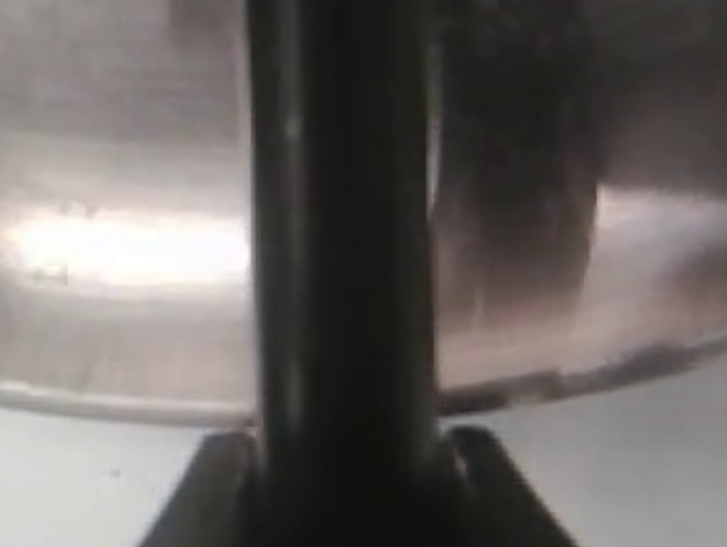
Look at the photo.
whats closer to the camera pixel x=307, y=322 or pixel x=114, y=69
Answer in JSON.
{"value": "pixel x=307, y=322"}
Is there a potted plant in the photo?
No, there is no potted plant in view.
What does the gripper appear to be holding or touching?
A dark, upright, bar-like object
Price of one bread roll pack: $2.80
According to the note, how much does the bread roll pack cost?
$2.80
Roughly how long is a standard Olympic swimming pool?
An Olympic swimming pool is 50 metres long.
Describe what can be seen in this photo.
A dark, upright, bar-like object fills the middle of the view, with two dark gripper fingers at the bottom edge. Behind it is a shiny metallic item with a curved lower edge, showing bright highlights and dark reflections. The surface below is pale and plain.
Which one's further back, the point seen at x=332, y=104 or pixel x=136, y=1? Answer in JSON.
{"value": "pixel x=136, y=1"}
